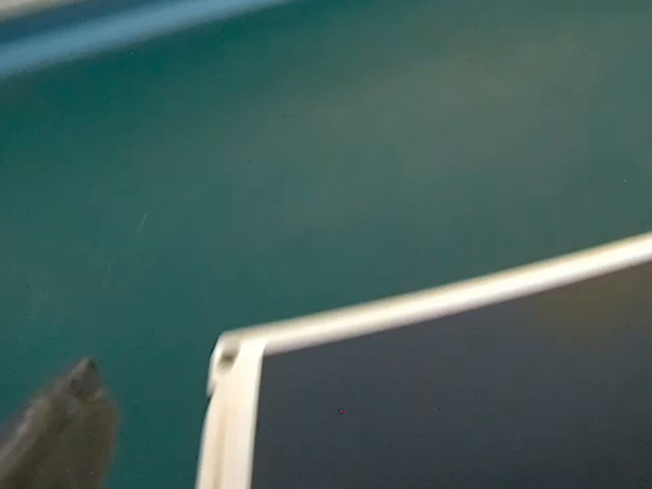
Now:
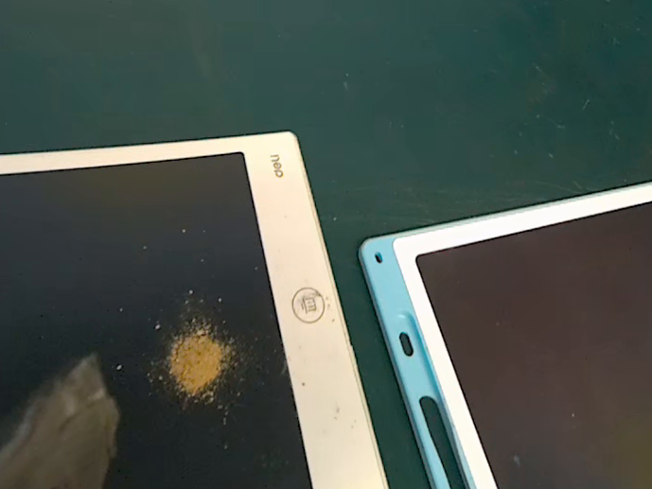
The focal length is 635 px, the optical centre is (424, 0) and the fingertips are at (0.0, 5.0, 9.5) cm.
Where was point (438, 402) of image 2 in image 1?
out of view
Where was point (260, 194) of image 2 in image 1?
out of view
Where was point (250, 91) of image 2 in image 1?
out of view
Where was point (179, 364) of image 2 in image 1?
out of view
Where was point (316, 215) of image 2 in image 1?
out of view
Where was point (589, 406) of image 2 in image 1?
out of view
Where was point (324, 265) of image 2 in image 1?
out of view
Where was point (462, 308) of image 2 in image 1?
out of view
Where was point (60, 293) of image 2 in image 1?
[599, 397]
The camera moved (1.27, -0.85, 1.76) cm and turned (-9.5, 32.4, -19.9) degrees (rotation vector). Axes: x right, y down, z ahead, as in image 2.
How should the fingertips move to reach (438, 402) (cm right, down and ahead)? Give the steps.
In image 1: out of view, so can't triangulate
Depth ≈ 25.0 cm
Right of the camera ≈ 0.5 cm
Down from the camera ≈ 14.8 cm
From the fingertips = (right, down, depth) - fingertips = (0.5, 14.8, 25.0) - (0.0, 5.0, 9.5) = (0.5, 9.8, 15.5) cm
Is that point where the fingertips would close? no
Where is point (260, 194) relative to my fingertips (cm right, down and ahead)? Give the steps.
In image 1: out of view, so can't triangulate
Depth ≈ 27.1 cm
Right of the camera ≈ -7.0 cm
Down from the camera ≈ 7.7 cm
From the fingertips = (right, down, depth) - fingertips = (-7.0, 7.7, 27.1) - (0.0, 5.0, 9.5) = (-7.0, 2.7, 17.6) cm
Is that point where the fingertips would close? no
